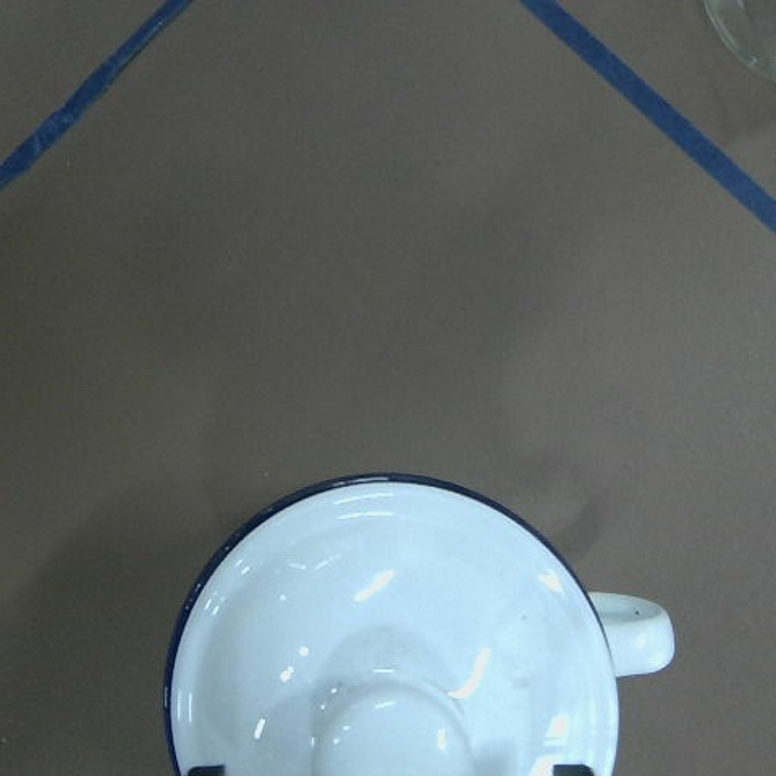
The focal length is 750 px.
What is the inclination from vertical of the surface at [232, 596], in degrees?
89 degrees
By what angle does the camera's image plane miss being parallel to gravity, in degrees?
86 degrees
